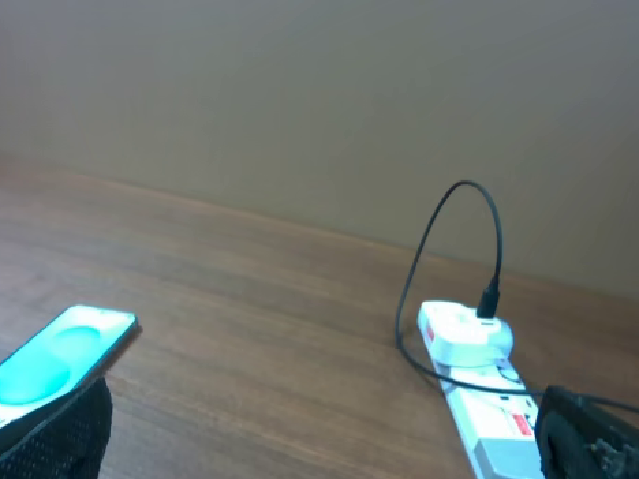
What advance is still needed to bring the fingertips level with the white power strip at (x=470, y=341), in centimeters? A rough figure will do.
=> 22 cm
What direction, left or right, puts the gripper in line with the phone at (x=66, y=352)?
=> left
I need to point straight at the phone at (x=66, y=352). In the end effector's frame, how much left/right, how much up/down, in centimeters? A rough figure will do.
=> 21 cm to the left, then 15 cm down
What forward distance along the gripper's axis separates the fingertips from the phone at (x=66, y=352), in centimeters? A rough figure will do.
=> 21 cm
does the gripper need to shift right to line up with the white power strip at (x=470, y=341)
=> yes
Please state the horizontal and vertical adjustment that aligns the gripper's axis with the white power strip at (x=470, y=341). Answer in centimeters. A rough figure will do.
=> 12 cm to the right, then 15 cm down
